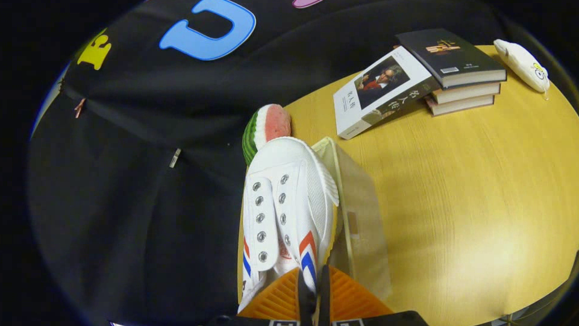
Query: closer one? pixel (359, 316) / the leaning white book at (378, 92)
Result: pixel (359, 316)
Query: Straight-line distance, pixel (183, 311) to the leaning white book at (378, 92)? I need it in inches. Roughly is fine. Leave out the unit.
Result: 49
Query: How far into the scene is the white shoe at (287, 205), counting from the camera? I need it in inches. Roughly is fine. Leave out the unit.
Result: 6
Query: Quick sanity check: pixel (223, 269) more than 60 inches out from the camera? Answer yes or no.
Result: No
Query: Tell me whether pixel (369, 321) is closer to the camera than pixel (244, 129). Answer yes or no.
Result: Yes
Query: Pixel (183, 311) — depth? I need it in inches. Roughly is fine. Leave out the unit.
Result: 23
